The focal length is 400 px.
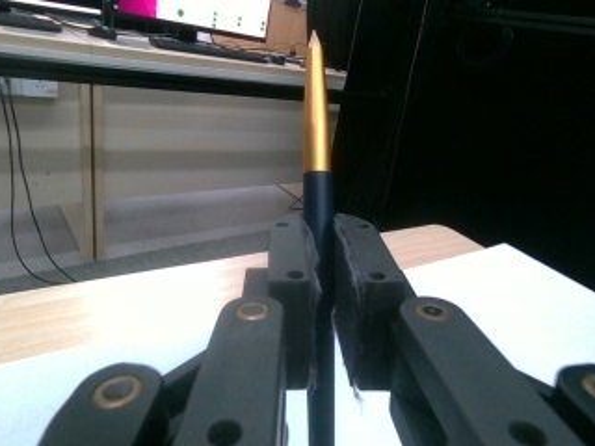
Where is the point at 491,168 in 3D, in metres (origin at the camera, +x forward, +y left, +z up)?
(1.368, -0.647, 0.183)

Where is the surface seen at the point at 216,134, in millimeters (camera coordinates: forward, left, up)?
(1497, 304, 331)

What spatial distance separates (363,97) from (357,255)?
4.297ft

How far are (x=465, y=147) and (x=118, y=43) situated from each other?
120.2cm

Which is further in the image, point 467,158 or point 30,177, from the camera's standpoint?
point 467,158

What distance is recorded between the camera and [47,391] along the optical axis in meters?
0.22

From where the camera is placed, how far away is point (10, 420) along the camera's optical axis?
20.2cm

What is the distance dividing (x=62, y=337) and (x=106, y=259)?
1274 millimetres

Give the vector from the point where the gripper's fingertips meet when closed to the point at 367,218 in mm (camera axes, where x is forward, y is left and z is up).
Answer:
(1493, -268, 25)

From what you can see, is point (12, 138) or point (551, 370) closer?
point (551, 370)

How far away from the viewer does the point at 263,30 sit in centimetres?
177.1

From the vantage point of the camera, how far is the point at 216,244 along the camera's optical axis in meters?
1.73

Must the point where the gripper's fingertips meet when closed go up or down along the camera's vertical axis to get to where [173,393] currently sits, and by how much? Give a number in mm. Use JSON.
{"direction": "down", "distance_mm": 20}

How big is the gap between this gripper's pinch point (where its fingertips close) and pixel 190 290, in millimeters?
278

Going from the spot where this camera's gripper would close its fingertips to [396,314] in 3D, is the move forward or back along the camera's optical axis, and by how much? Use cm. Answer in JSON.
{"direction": "back", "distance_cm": 3.8}

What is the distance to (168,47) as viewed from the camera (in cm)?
134.5

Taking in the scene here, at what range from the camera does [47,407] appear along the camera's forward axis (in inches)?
8.36

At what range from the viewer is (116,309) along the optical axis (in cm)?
32.4

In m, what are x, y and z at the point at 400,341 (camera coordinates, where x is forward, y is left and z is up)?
(0.072, -0.018, -0.021)

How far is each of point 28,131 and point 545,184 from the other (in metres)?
1.50

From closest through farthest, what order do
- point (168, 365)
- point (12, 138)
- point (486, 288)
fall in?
point (168, 365) < point (486, 288) < point (12, 138)

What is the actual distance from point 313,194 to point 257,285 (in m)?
0.04

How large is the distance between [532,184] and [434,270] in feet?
3.23

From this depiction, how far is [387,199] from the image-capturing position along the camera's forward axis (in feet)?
5.16

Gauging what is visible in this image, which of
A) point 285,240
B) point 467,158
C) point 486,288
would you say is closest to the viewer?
point 285,240

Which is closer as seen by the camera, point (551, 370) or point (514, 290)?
point (551, 370)

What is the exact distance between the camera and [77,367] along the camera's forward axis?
0.24 metres
